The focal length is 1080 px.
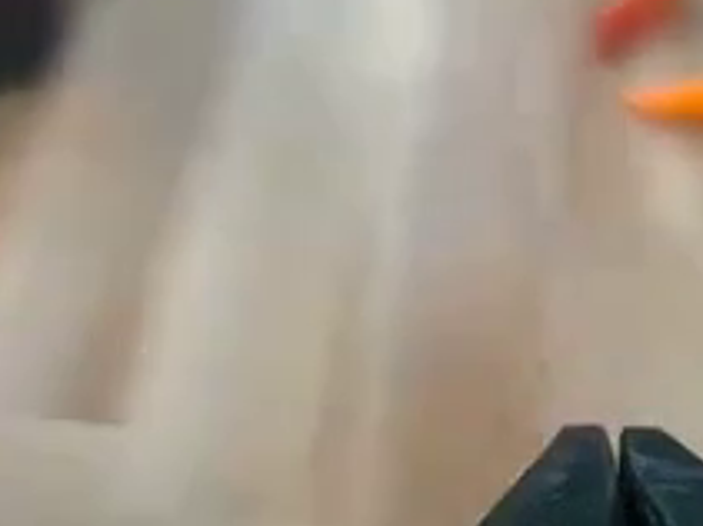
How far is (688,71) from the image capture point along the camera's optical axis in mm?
328

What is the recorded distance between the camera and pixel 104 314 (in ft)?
0.850

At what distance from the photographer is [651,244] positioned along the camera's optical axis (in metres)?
0.275

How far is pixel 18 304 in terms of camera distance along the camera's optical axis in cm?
26.1

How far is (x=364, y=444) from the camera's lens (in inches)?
9.13

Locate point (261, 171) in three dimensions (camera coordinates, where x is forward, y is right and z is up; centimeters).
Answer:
(29.5, -2.3, 2.4)

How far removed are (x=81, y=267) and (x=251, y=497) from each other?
0.257 feet

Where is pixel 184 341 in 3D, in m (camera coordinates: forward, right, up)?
(0.253, -0.037, -0.018)

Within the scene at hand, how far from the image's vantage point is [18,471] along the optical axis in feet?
0.751

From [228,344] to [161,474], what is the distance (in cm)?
3.6

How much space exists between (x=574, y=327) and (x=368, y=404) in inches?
2.13

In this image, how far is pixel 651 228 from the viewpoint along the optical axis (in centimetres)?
27.9

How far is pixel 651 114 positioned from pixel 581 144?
0.027m

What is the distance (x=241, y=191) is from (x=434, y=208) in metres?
0.050

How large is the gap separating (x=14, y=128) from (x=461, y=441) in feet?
0.503

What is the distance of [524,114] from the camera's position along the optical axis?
1.024 ft

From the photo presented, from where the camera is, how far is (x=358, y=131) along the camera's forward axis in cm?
30.6

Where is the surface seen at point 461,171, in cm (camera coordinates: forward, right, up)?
(29.4, 3.1, 2.5)
